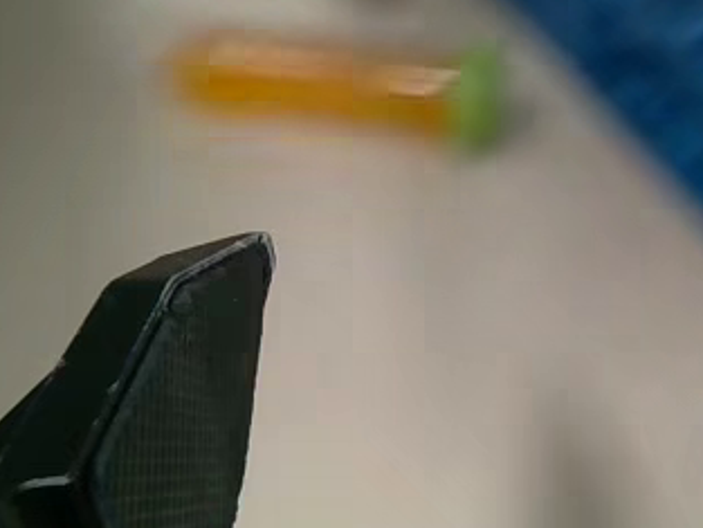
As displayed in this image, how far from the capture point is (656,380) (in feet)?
0.668

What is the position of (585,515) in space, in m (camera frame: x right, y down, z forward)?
(0.048, 0.052, 0.180)

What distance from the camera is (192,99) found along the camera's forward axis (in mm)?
294

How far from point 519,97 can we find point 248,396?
0.219 metres

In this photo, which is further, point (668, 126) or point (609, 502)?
point (668, 126)

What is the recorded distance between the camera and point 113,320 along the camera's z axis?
7.8cm

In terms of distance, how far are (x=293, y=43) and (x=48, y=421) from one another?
26.7 centimetres

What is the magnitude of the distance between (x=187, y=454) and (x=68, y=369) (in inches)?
0.51

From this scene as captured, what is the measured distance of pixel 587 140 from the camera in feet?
0.898

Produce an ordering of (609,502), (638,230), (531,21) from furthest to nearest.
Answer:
(531,21)
(638,230)
(609,502)

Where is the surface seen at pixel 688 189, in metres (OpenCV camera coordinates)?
(0.097, -0.021, 0.245)

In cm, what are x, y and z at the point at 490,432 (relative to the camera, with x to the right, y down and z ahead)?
(3.1, 3.8, 19.7)

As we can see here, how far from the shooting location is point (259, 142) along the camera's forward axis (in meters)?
0.280

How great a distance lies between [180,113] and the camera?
29.2cm

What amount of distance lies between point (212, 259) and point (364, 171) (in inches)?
7.09

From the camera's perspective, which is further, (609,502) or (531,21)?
(531,21)

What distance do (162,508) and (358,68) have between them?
218mm

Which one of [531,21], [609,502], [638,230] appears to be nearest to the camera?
[609,502]

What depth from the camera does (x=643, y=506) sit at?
18.0cm

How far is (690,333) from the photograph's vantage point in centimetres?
21.4

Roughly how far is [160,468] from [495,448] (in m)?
0.131

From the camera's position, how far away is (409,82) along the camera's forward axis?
0.269 m
